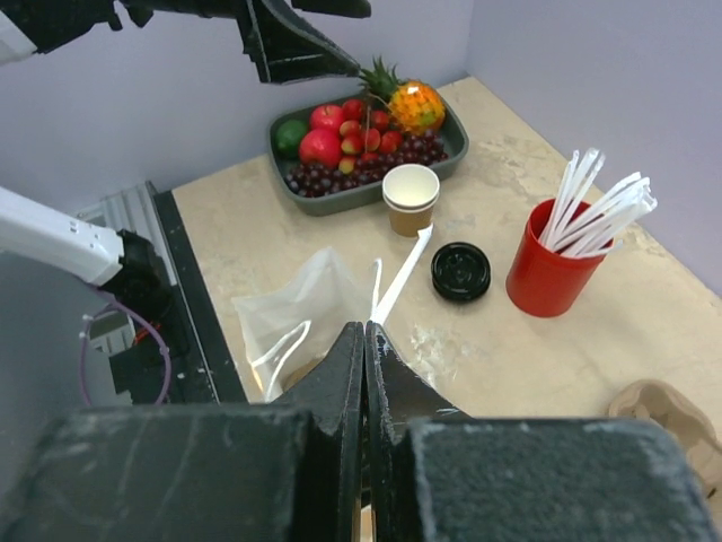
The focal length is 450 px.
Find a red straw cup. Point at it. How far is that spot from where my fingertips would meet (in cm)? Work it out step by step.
Where the fingertips would meet: pixel (365, 331), depth ≈ 14.9 cm
Red straw cup: pixel (545, 281), depth ≈ 60.1 cm
Ahead = object depth - fingertip depth = 60.1 - 14.9 = 45.2 cm
Right of the fingertips ≈ 24.0 cm
Down from the fingertips ≈ -1.3 cm
Straight-line distance = √(ahead² + right² + down²) = √(45.2² + 24.0² + (-1.3)²) = 51.2 cm
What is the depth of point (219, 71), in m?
0.768
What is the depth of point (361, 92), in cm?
89.4
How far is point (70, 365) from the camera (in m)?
0.667
